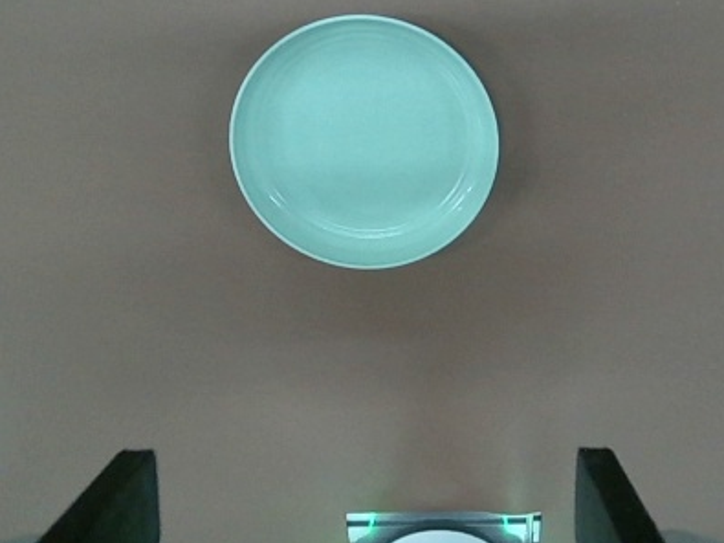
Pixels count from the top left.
| Wrist camera up/down from the tool axis toward the green plate seen at 362,123 | up |
| the green plate seen at 362,123 forward offset from the fingertips along the gripper's axis | 0.38 m |
| the green plate seen at 362,123 left-right relation to gripper | left |
